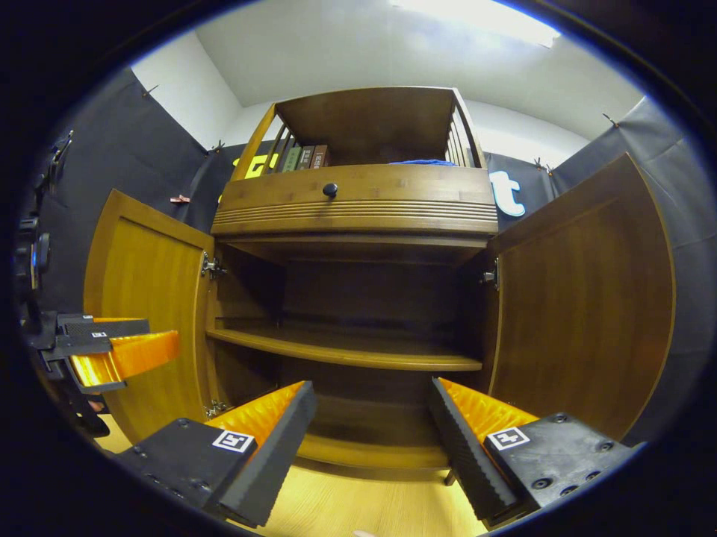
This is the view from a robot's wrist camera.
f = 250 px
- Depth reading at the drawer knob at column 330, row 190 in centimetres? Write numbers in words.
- thirty-nine centimetres
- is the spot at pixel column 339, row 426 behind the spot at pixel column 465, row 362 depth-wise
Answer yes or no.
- yes
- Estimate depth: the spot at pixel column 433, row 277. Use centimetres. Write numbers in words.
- sixty-seven centimetres
